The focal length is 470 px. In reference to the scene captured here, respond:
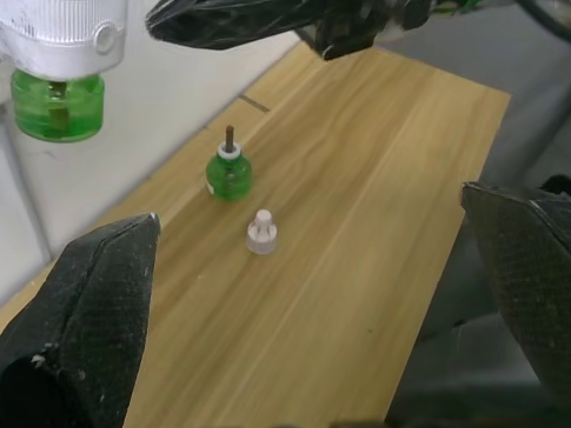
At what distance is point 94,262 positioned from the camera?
0.075 m

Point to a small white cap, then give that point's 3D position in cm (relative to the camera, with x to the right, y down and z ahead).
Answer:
(261, 233), at (-2.0, 1.6, 38.7)

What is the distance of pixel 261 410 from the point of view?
31.1 cm

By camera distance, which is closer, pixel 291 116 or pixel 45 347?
pixel 45 347

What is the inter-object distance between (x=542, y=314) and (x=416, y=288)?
31.9 cm

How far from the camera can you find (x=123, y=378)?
3.04 inches

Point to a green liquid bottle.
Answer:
[59, 102]

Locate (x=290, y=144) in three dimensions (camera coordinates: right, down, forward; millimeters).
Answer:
(5, -72, 479)

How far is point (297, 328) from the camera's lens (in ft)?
1.153

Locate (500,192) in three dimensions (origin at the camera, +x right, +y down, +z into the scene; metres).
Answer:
(0.043, -0.004, 0.094)

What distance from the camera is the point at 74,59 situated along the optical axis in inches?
7.25

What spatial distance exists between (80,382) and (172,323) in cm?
28.7

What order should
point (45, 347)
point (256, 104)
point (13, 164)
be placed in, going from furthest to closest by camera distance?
point (256, 104) → point (13, 164) → point (45, 347)

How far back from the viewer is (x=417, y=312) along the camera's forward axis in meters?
0.373

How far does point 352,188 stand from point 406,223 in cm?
6.0

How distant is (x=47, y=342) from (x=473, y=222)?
85 millimetres

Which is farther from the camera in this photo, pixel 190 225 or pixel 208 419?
pixel 190 225

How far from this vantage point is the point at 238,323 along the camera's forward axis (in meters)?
0.349

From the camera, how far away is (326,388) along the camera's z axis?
0.325 m
